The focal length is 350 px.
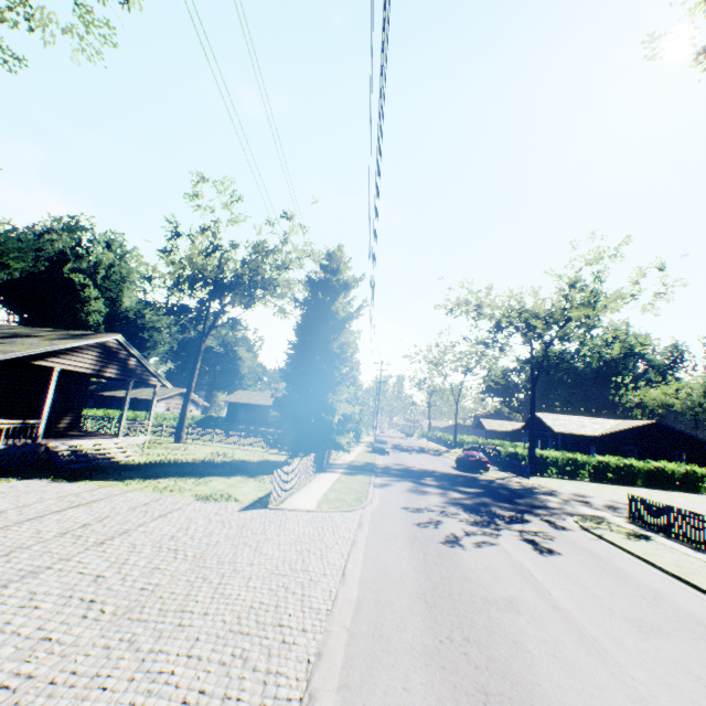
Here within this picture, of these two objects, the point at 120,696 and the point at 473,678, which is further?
the point at 473,678

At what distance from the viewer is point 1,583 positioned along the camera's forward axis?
20.5ft

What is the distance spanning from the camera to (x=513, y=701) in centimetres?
465

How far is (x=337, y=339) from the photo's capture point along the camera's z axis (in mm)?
25984

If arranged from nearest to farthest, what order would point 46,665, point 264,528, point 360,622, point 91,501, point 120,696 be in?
point 120,696
point 46,665
point 360,622
point 264,528
point 91,501

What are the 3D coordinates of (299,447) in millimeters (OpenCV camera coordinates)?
(-3564, 6283, 23516)

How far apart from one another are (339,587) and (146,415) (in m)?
45.4

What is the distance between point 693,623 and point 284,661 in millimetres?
8469

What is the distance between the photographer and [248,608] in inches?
240

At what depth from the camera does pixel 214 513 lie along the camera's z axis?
11.6 metres

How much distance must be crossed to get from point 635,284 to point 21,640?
40.5 metres

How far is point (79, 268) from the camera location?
147 ft

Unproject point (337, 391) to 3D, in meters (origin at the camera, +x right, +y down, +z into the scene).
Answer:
(-1.10, 2.62, 24.27)

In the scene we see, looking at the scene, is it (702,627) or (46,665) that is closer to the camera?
(46,665)

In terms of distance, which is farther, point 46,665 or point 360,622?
point 360,622

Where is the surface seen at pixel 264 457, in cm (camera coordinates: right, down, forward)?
(-680, 798, 2702)

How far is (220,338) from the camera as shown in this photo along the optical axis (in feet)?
239

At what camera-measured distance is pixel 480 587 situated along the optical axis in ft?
26.2

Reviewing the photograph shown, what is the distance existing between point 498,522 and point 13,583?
14.5 metres

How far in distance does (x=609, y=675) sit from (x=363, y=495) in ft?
37.4

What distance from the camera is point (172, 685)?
4.29 meters

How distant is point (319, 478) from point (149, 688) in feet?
51.6

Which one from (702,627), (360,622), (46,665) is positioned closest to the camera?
(46,665)
